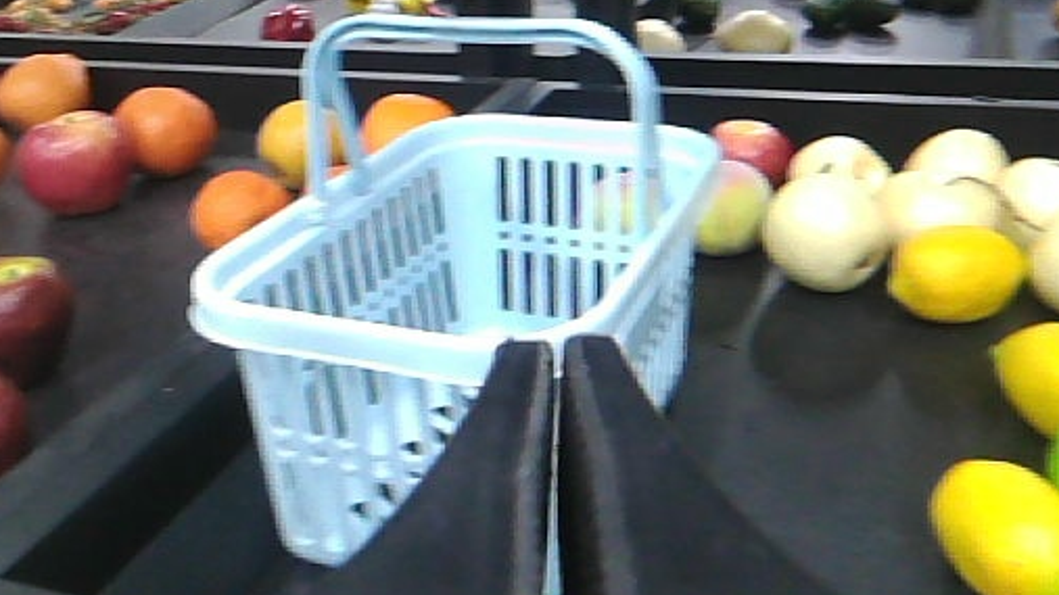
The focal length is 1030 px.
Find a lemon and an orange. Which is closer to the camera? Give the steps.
Lemon: at (1009, 533), depth ≈ 44.0 cm
Orange: at (170, 126), depth ≈ 99.9 cm
Comparison: 44.0 < 99.9
Closer: lemon
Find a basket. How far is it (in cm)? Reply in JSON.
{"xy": [556, 234], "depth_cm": 66.1}
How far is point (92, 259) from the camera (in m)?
0.860
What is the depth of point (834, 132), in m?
0.939
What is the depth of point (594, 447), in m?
0.091
